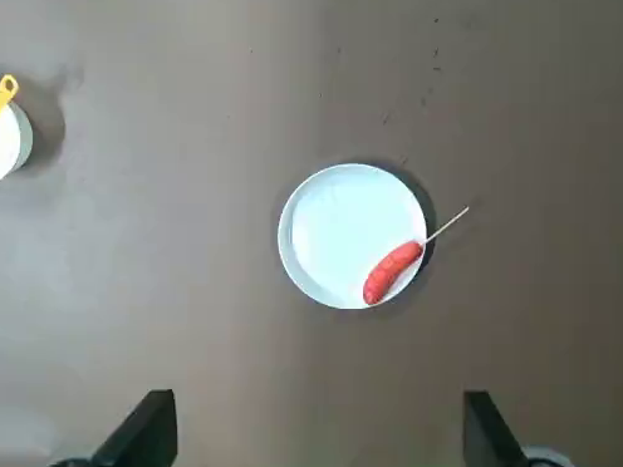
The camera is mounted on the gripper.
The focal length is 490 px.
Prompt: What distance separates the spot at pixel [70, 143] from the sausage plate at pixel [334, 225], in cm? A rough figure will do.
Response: 34 cm

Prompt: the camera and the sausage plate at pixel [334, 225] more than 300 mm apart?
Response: yes

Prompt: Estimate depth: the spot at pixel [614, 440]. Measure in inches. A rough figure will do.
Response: 26 in

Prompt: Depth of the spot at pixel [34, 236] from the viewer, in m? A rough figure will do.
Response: 0.64 m

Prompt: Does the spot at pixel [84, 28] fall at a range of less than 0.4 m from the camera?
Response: no

